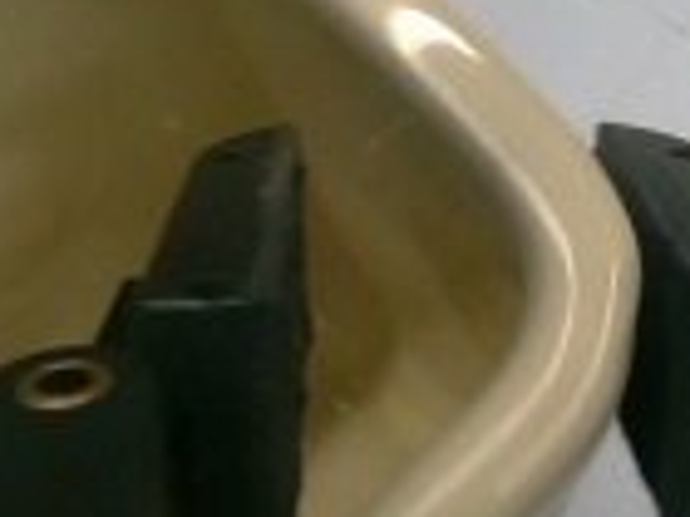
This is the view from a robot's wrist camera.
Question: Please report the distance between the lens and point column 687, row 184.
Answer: 96mm

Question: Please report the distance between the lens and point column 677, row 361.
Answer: 85mm

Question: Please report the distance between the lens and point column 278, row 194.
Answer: 97mm

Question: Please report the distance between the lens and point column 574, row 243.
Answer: 91mm

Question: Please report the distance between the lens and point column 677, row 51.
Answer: 195mm

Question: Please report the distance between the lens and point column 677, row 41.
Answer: 196mm

